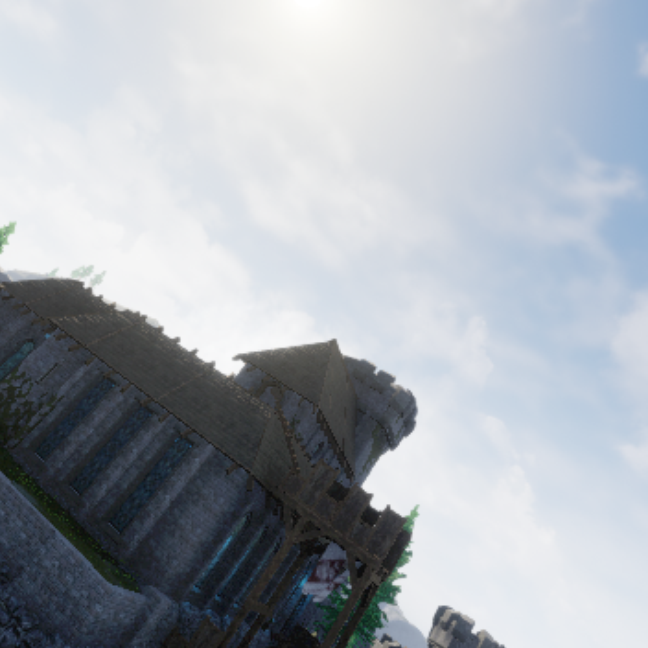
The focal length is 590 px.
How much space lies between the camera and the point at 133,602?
25.2 meters

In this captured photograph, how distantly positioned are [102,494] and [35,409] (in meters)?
6.93

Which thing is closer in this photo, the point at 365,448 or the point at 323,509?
the point at 323,509

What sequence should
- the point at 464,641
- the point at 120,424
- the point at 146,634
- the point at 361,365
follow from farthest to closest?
1. the point at 464,641
2. the point at 361,365
3. the point at 120,424
4. the point at 146,634

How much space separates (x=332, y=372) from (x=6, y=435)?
20409 millimetres

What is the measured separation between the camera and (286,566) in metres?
39.8

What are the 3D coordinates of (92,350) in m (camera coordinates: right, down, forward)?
(-12.44, 1.13, 34.24)

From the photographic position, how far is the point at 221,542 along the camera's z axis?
1189 inches

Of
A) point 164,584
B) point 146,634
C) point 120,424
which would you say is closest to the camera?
point 146,634

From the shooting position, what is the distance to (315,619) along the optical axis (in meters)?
76.0

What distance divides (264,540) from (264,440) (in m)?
7.68

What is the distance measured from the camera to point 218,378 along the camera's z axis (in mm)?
33904

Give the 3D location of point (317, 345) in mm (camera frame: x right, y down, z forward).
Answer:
(-250, 1266, 45043)

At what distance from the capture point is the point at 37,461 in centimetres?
3184

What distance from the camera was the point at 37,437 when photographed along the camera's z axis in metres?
32.5

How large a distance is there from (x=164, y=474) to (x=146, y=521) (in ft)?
7.33

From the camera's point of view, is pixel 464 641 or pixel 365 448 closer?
pixel 365 448

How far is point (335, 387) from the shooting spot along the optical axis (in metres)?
45.9

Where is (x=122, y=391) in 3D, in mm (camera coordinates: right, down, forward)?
(-10179, 3137, 32448)

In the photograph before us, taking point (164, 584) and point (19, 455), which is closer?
point (164, 584)

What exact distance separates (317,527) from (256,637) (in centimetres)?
1475

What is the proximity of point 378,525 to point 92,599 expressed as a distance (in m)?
11.9

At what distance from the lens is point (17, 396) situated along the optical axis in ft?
113
